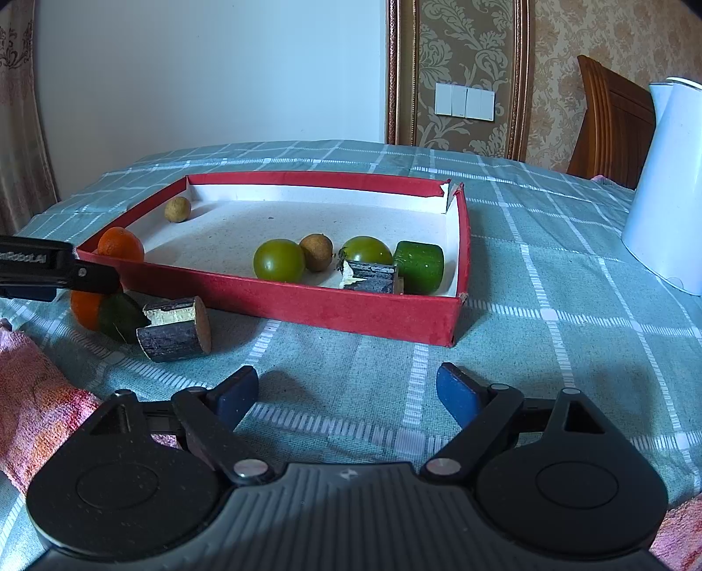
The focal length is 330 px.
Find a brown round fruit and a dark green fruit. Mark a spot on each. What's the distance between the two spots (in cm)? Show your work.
Brown round fruit: pixel (318, 248), depth ≈ 22.5 cm
Dark green fruit: pixel (279, 260), depth ≈ 20.3 cm
Difference in the image plane ≈ 2.5 cm
Depth difference = 22.5 - 20.3 = 2.2 cm
Total distance = sqrt(difference in the image plane^2 + depth difference^2) = sqrt(2.5^2 + 2.2^2) = 3.3 cm
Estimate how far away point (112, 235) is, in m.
0.215
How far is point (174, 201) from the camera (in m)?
0.307
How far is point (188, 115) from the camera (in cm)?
79.7
